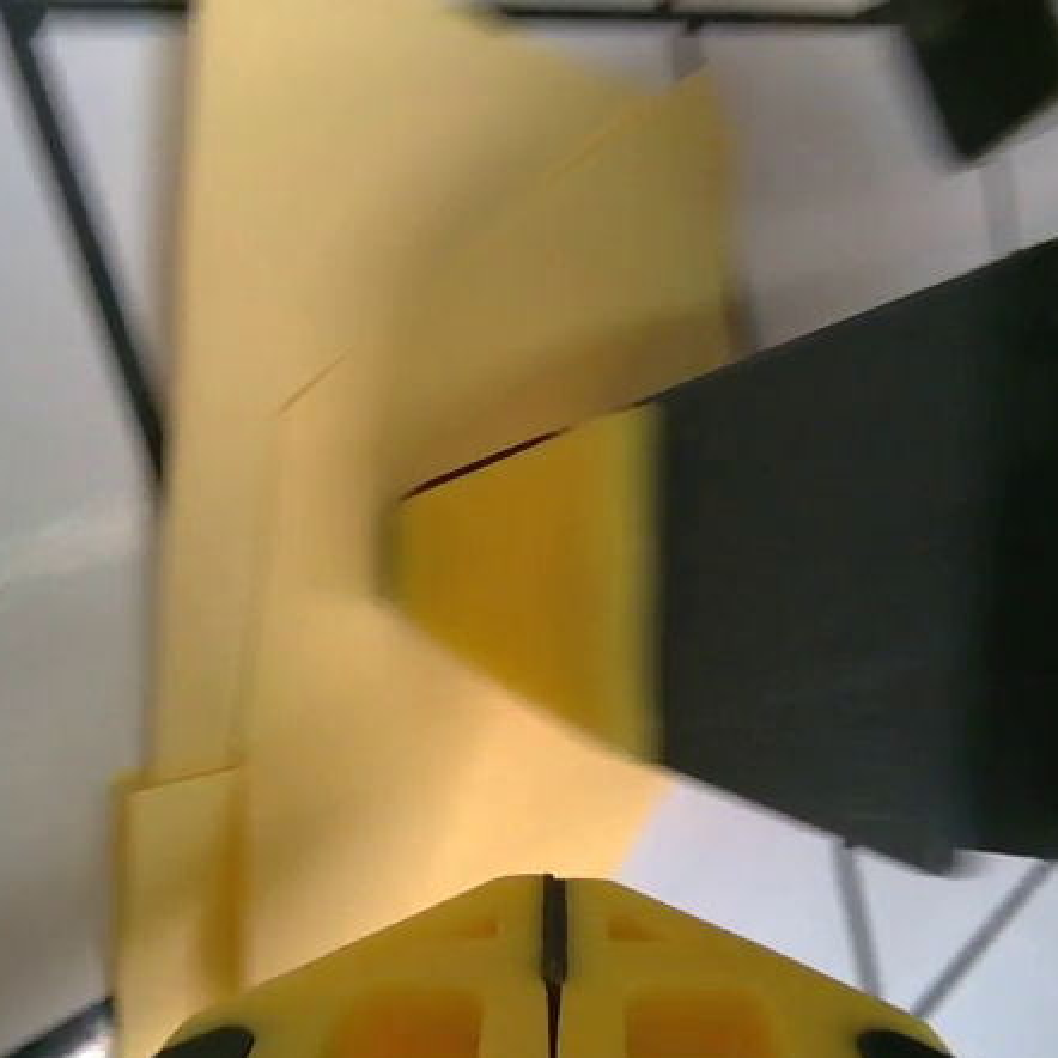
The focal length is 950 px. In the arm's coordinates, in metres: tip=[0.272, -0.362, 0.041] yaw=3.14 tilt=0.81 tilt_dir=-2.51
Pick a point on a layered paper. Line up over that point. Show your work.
Layered paper: pixel (379, 360)
Going straight down, the gripper lands at: (377, 846)
Offset right in the image ≈ 0.000 m
Offset up in the image ≈ 0.062 m
Image right, in the arm's axes = (cos(yaw), sin(yaw)) = (cos(3.14), sin(3.14)) = (-1.000, 0.002)
Image up, in the arm's axes = (-sin(yaw), cos(yaw)) = (-0.002, -1.000)
Move = offset right · image right + offset up · image up = 0.000 · (-1.000, 0.002) + 0.062 · (-0.002, -1.000) = (0.000, -0.062) m
Goal = tip + move = (0.272, -0.362) + (0.000, -0.062) = (0.272, -0.424) m
Distance to move = √(0.000² + (-0.062)²) = 0.062 m
Lined up to begin with (within 0.02 m)? 0.062 ≥ 0.02, so no
